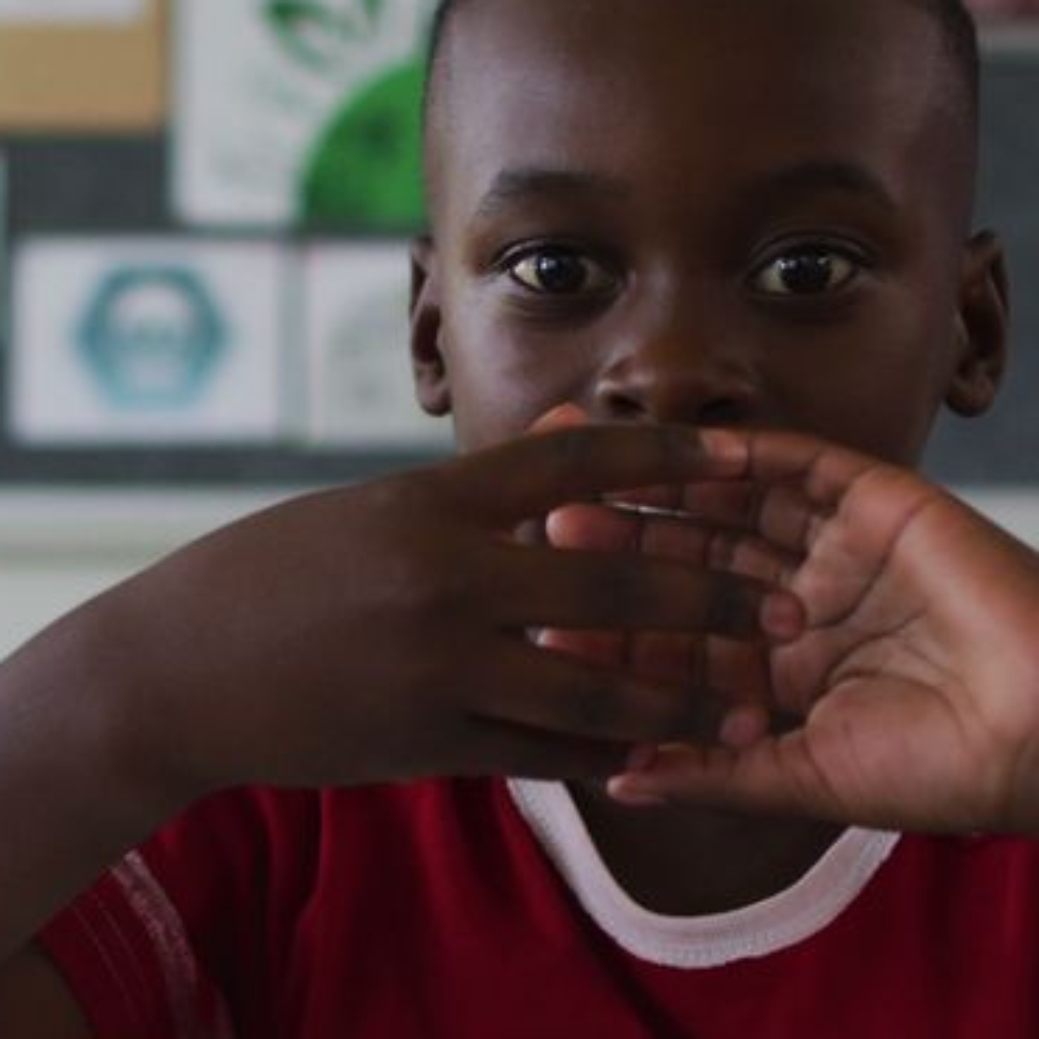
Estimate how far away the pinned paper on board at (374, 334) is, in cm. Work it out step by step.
Opposite edges: (374, 241), (374, 450)
Actual size ≈ 19.6 cm
Apparent size = 450 - 241 = 209 px
Focal length ≈ 2560 px
Distance = focal length · actual size / apparent size = 2560 · 19.6 / 209 = 240.1 cm
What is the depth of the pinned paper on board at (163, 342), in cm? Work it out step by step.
Opposite edges: (7, 344), (288, 344)
Actual size ≈ 26.4 cm
Apparent size = 288 - 7 = 281 px
Distance = focal length · actual size / apparent size = 2560 · 26.4 / 281 = 240.5 cm
